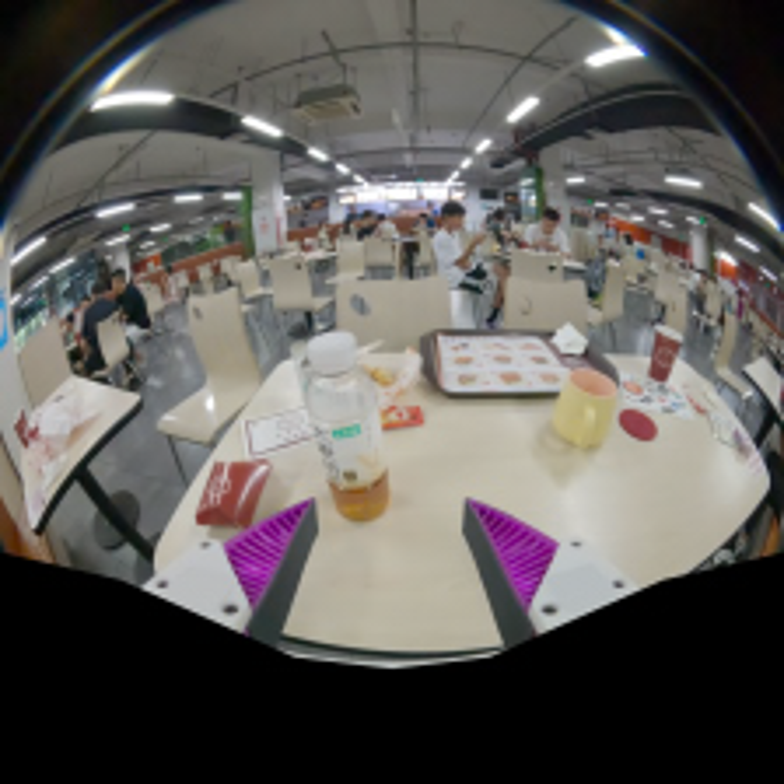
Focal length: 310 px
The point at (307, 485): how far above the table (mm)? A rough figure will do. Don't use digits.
zero millimetres
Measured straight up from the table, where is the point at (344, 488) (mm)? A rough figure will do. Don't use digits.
sixty-one millimetres
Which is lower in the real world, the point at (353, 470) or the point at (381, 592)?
the point at (381, 592)
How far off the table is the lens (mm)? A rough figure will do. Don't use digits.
two hundred ninety-seven millimetres
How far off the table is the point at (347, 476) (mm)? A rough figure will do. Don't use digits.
eighty-one millimetres
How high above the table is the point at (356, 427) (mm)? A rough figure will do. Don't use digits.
one hundred thirty-seven millimetres
